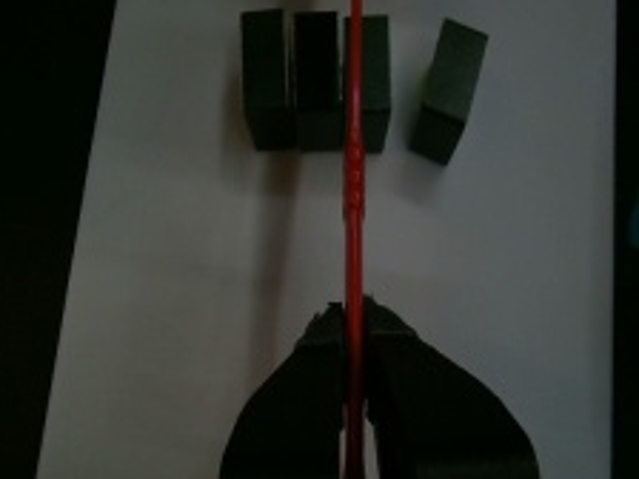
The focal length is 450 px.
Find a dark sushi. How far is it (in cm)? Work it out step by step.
Pixel: (309, 75)
Edges: (295, 81), (338, 81)
Size in pixels = 338 - 295 = 43 px
Physical size ≈ 1.8 cm
Distance = focal length * physical size / size in pixels = 450 * 1.8 / 43 = 18.8 cm
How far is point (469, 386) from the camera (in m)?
0.09
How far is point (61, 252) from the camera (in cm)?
21.5
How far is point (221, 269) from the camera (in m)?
0.21
